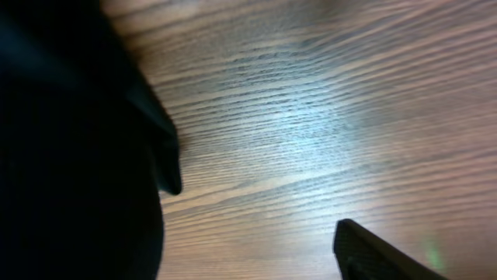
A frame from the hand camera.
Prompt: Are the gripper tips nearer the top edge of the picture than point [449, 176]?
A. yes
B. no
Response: B

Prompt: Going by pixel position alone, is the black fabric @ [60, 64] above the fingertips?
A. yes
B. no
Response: A

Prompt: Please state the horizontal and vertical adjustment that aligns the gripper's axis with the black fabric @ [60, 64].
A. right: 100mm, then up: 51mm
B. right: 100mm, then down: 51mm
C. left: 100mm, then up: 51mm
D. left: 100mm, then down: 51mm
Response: C

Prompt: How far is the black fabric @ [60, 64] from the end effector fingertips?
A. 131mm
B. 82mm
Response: A

